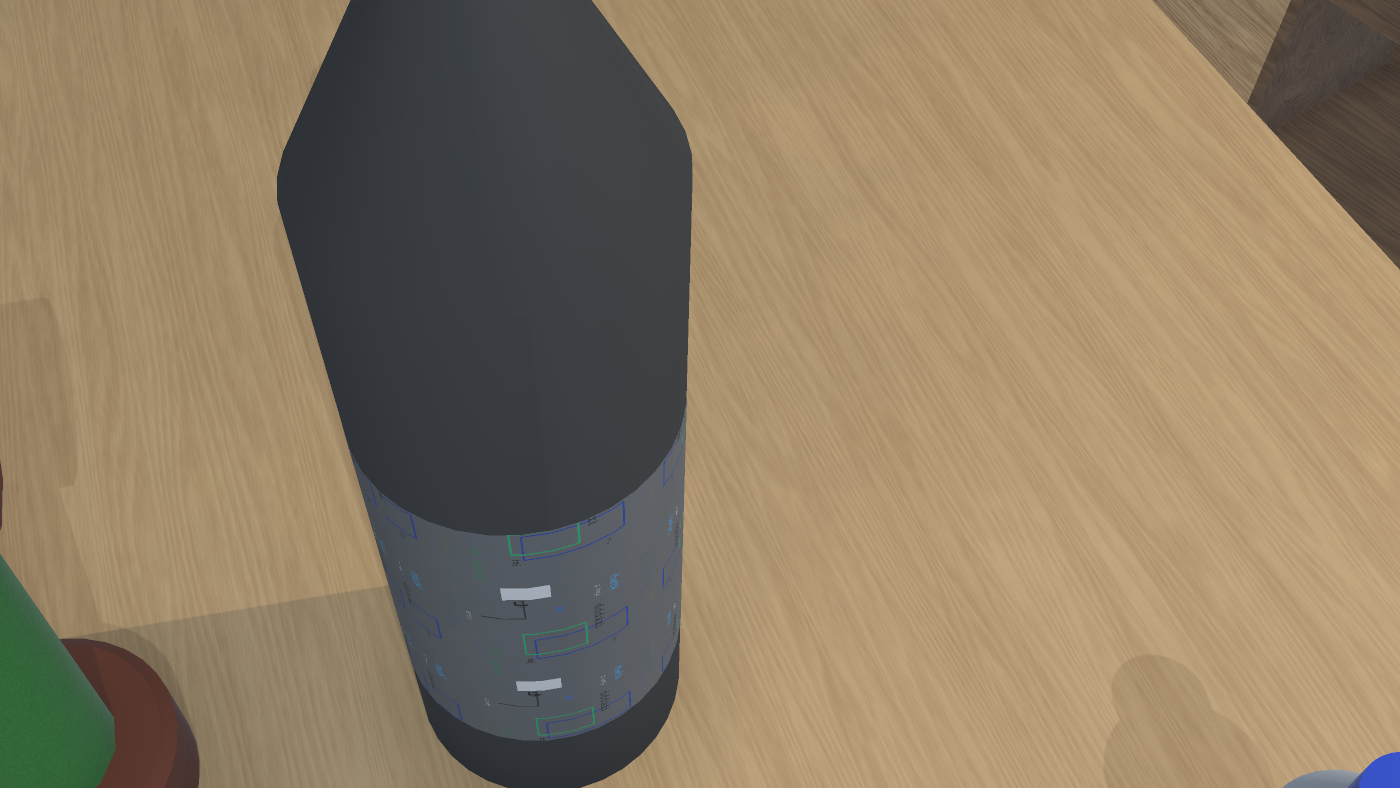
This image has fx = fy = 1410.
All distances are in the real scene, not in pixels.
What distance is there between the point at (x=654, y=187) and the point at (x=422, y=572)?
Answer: 131 millimeters.
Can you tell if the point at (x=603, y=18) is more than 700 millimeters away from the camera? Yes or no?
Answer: No.
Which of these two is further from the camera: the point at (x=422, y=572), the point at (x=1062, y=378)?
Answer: The point at (x=1062, y=378).
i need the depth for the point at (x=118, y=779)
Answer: 420 millimeters.
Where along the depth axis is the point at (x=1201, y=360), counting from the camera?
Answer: 577 millimeters.
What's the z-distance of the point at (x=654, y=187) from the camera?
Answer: 285 millimeters.
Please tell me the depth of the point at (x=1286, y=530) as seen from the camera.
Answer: 527 millimeters.
